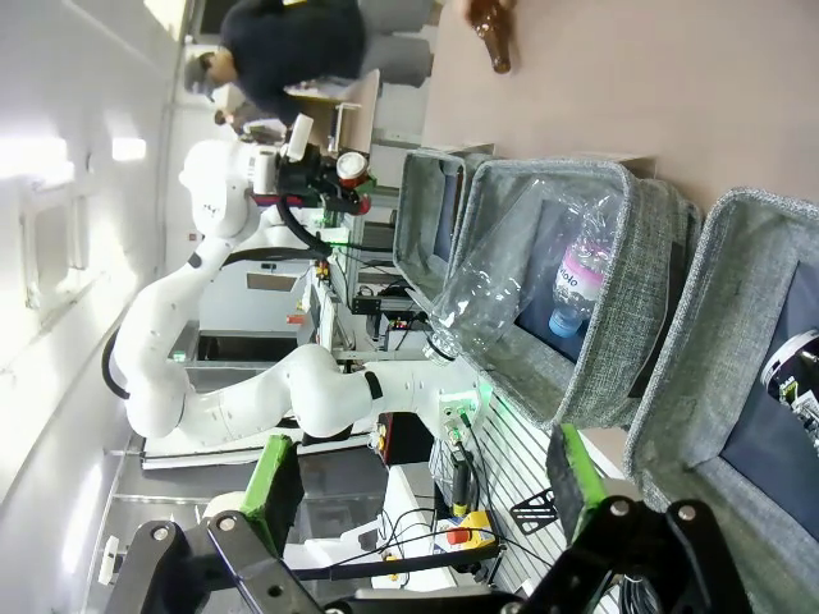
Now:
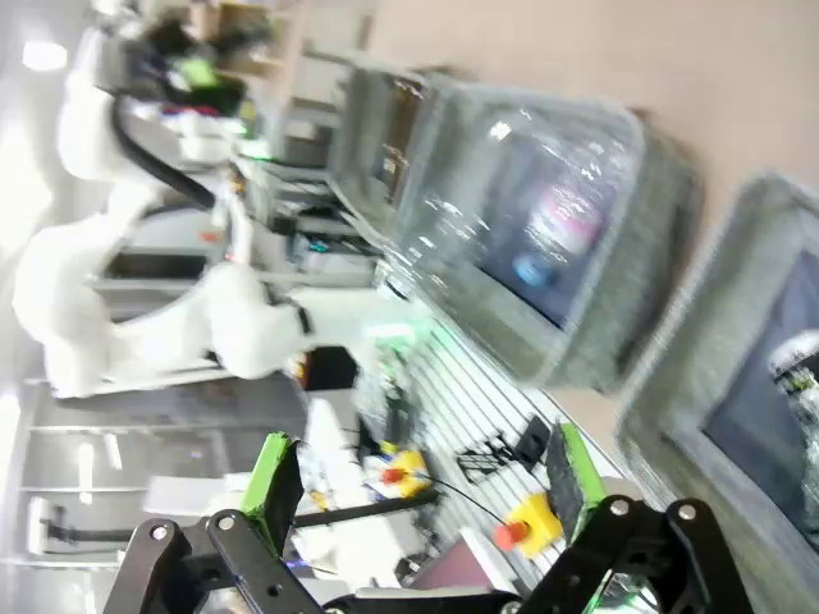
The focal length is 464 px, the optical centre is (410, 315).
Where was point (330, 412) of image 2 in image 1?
[402, 477]
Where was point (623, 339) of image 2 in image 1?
[634, 374]
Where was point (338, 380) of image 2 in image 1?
[418, 453]
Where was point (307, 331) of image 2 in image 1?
[377, 395]
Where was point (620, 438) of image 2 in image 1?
[629, 464]
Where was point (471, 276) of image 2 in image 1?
[512, 335]
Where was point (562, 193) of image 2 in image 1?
[577, 248]
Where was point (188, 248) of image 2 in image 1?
[280, 332]
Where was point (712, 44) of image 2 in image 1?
[694, 84]
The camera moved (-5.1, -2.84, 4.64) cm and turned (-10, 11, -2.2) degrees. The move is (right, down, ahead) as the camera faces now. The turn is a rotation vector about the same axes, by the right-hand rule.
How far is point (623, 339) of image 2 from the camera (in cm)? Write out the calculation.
Same point in image 1: (634, 374)
Lens distortion: too large to triangulate
Depth by eye ~ 33.4 cm
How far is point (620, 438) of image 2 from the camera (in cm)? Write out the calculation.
Same point in image 1: (629, 464)
Lens distortion: too large to triangulate
Depth by eye ~ 30.2 cm
